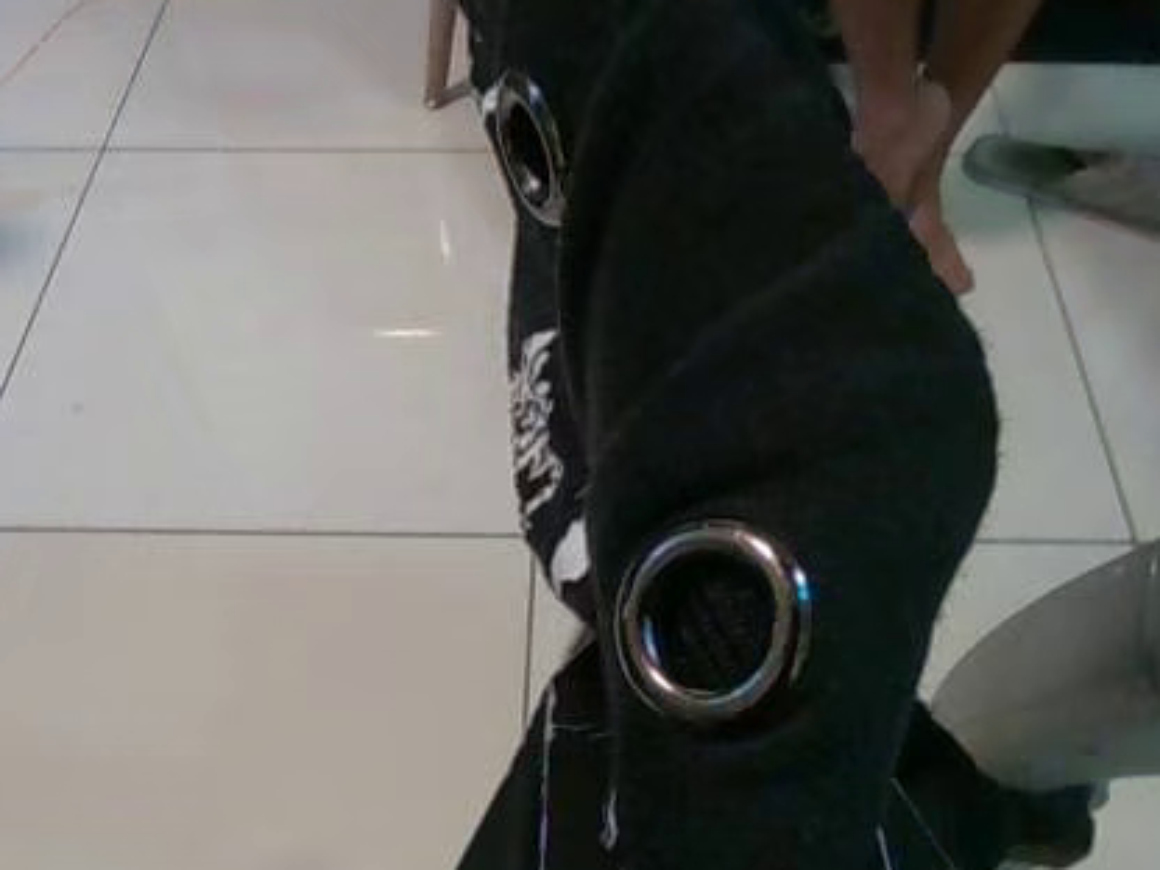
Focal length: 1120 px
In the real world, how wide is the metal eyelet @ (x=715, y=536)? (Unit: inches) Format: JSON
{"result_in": 0.5}
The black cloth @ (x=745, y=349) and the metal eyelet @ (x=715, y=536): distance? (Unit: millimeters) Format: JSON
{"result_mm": 13}
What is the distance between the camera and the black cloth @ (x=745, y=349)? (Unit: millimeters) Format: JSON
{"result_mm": 71}
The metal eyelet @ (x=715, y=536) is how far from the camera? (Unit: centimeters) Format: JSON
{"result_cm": 6.6}
